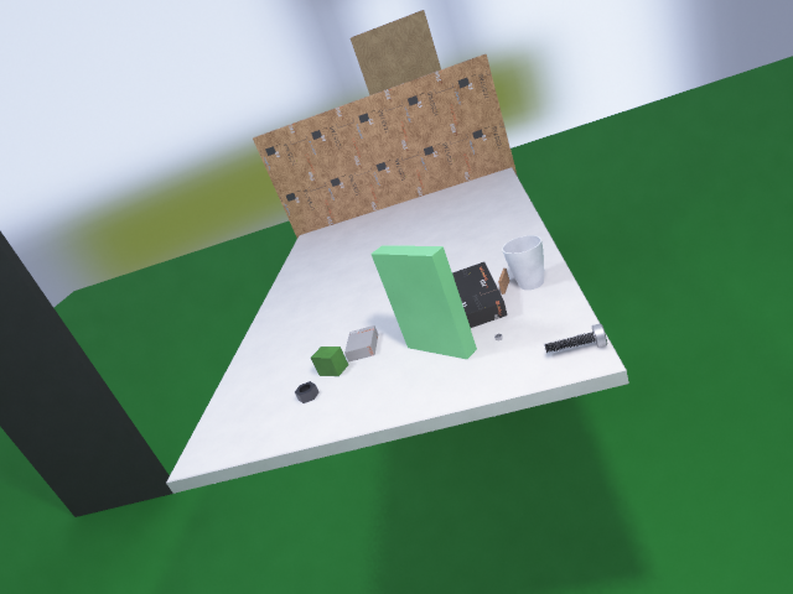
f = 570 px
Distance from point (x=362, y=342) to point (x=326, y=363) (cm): 9.0 centimetres
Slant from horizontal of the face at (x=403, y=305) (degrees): 90 deg
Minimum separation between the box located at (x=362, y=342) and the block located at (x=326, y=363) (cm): 0.8 centimetres
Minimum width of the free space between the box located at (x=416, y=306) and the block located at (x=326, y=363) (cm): 12.8 centimetres
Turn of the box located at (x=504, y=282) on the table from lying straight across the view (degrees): 70 deg
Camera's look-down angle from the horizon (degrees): 25 deg
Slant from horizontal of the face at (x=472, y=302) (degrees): 18 deg
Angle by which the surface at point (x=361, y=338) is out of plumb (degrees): 90 deg
